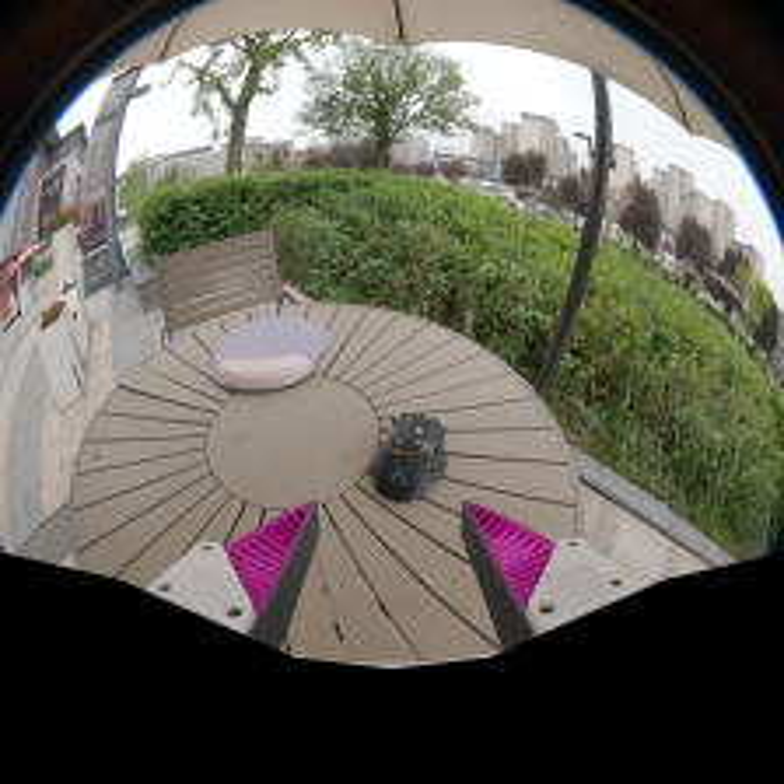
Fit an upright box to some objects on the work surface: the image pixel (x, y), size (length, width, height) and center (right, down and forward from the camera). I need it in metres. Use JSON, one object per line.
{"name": "black computer mouse", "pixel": [414, 456], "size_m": [0.112, 0.077, 0.042], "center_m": [0.025, 0.078, 0.362]}

